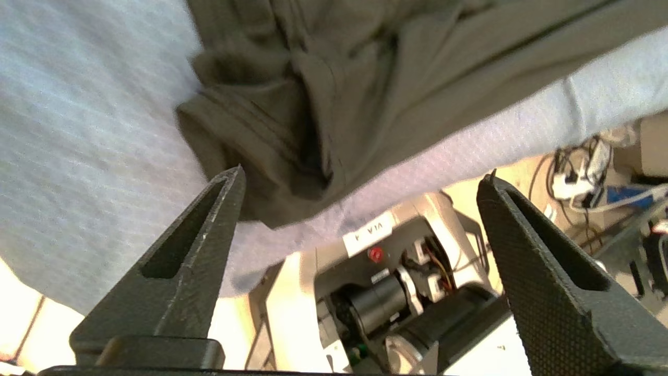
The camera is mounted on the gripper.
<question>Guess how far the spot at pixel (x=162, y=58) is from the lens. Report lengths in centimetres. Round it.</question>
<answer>17</answer>
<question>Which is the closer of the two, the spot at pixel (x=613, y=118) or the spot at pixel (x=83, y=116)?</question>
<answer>spot at pixel (x=83, y=116)</answer>
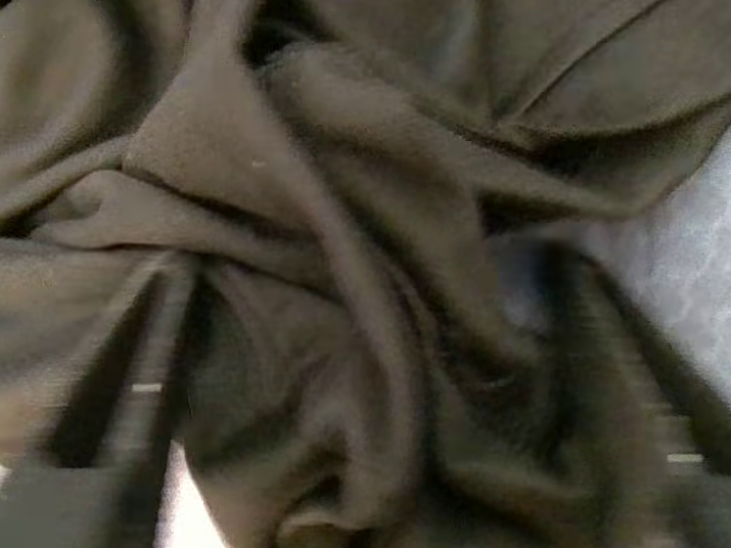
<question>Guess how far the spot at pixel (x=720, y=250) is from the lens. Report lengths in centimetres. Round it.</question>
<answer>11</answer>
